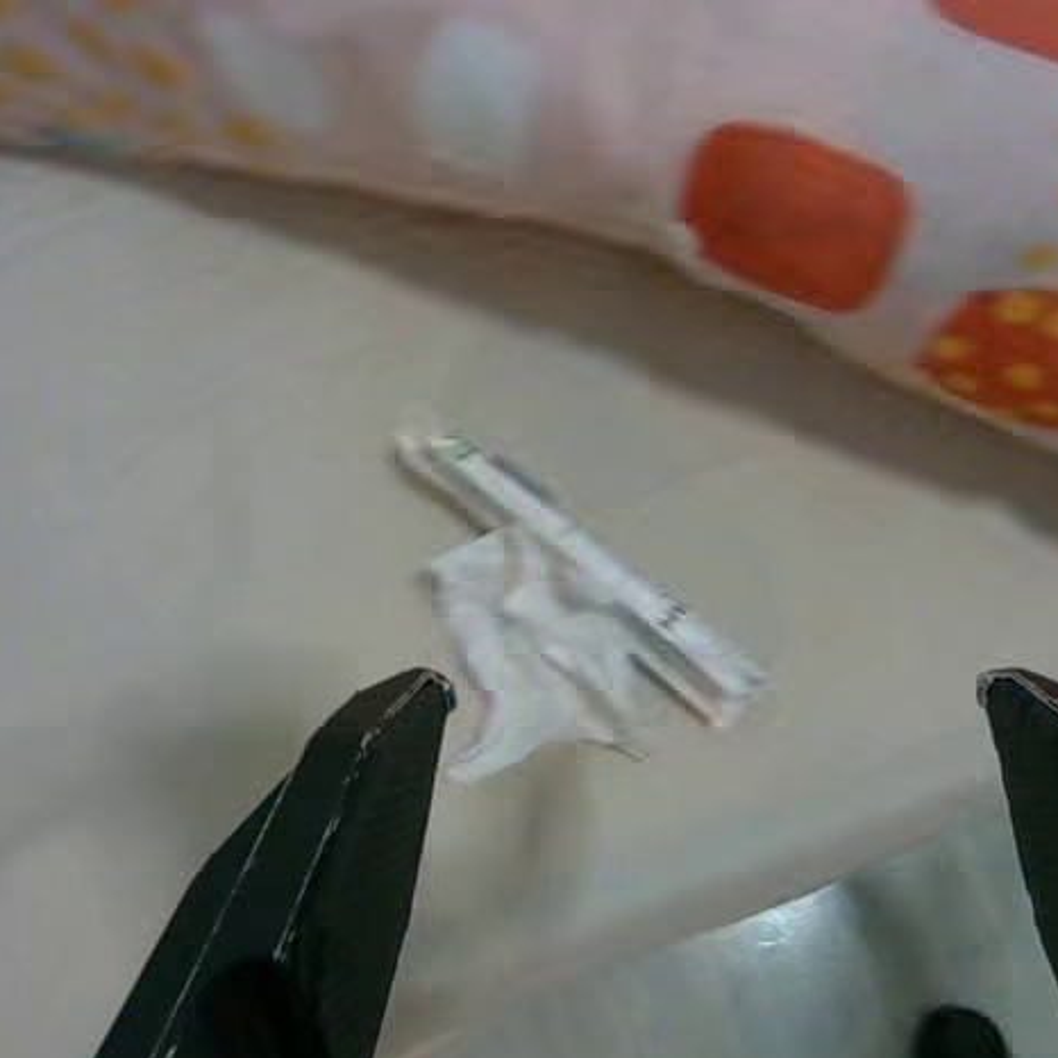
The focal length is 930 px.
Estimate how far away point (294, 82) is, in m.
0.31
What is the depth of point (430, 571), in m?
0.32
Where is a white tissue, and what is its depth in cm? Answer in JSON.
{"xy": [546, 645], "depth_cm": 31.9}
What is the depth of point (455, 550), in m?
0.32
